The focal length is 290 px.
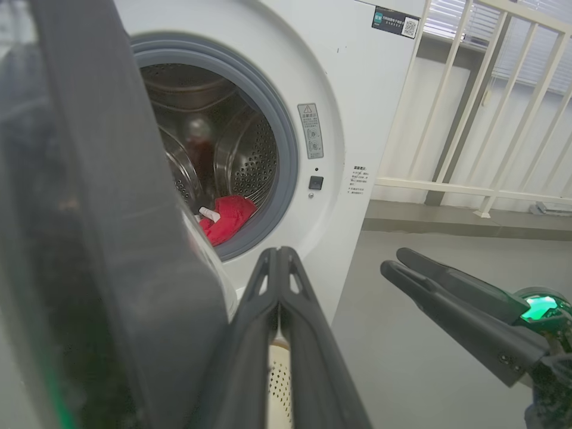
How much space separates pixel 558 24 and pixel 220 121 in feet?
5.189

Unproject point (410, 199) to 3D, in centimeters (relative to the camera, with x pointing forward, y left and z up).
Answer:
(177.0, -75.2, 8.9)

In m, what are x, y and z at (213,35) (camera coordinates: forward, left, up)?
(0.358, 0.089, 0.220)

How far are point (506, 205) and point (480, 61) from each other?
85.2cm

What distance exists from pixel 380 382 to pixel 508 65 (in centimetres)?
155.5

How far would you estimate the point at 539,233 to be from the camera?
5.350 ft

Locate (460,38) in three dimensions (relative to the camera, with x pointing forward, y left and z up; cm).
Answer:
(131.4, -78.4, 79.1)

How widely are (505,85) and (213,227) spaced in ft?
5.389

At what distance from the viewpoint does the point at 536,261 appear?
1.415 m

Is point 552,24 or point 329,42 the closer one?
point 329,42

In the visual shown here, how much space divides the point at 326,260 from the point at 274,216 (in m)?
0.128

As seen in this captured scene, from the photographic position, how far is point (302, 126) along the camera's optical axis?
42.9 centimetres

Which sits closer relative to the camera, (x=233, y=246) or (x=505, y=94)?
(x=233, y=246)

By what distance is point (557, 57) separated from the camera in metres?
1.321

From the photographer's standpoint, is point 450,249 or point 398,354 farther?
point 450,249

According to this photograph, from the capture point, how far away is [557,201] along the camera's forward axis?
1.739m

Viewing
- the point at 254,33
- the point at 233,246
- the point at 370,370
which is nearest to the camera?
the point at 254,33

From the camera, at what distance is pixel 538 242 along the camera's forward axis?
63.71 inches

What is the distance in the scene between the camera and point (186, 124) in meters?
0.726

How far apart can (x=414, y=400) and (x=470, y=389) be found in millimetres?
174

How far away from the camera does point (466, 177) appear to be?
164.1 centimetres

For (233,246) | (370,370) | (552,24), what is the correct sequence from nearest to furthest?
(233,246) < (370,370) < (552,24)

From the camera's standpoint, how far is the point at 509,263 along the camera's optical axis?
1.354 metres
